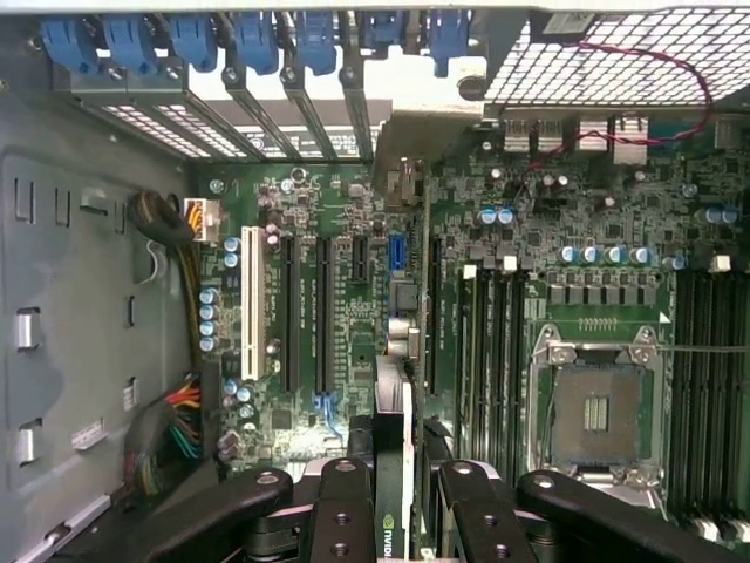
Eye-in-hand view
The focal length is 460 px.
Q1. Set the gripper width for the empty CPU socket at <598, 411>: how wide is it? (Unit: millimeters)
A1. I'd estimate 49 millimeters.

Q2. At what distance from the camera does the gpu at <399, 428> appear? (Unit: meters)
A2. I'd estimate 0.128 meters.

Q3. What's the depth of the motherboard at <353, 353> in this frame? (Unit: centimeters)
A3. Looks like 26.8 centimeters.

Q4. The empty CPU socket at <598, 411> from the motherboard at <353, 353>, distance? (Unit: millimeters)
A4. I'd say 145 millimeters.

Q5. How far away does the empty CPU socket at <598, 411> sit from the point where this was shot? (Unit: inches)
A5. About 10.4 inches.

